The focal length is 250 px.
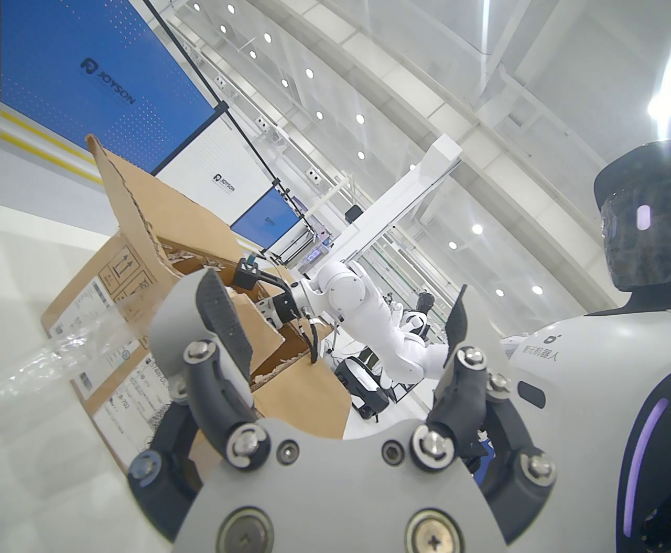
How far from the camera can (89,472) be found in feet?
0.710

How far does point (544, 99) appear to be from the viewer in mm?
3642

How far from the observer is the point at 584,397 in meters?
0.255

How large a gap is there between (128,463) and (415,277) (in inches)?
291.62

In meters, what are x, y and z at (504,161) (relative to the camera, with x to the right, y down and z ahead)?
(2.968, -2.109, 4.428)

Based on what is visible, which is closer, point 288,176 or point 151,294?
point 151,294

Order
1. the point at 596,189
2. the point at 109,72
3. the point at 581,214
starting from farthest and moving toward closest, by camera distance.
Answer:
the point at 581,214, the point at 109,72, the point at 596,189

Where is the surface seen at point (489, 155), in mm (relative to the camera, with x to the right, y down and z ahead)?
(2702, -2231, 4460)

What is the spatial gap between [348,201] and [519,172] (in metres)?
3.983

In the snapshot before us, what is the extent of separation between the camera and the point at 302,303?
46.6 centimetres

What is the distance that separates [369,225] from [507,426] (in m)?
5.639

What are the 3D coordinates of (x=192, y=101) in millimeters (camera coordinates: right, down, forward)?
(-1230, -1456, 1986)

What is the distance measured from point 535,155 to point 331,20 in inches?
195.65

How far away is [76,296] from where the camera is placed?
27.3 cm

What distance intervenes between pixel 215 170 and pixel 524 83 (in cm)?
476.4

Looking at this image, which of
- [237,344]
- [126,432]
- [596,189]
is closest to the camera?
[237,344]

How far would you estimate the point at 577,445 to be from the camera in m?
0.243

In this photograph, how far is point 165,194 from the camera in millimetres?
385

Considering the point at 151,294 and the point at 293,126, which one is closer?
the point at 151,294

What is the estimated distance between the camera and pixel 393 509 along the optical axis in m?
0.048

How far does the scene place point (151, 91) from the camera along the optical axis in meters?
1.729

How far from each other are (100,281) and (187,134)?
2.566 m
